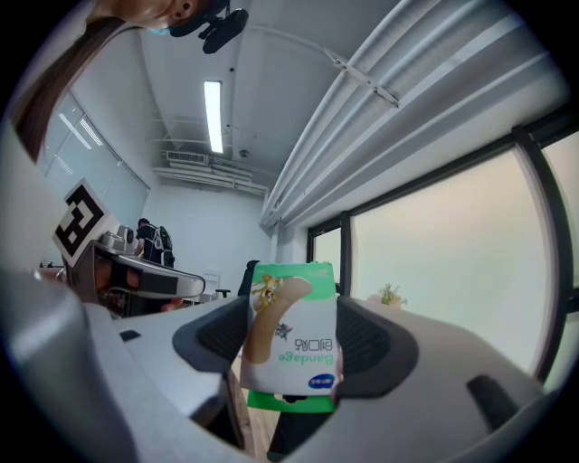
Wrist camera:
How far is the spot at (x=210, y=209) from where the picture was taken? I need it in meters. around 2.866 m
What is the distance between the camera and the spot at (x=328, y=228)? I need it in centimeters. around 186.9 cm
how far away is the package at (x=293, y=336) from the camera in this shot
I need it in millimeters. around 81 mm
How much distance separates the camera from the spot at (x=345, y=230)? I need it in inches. around 59.0 in
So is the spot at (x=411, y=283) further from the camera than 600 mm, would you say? yes
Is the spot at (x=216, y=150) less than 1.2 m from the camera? no
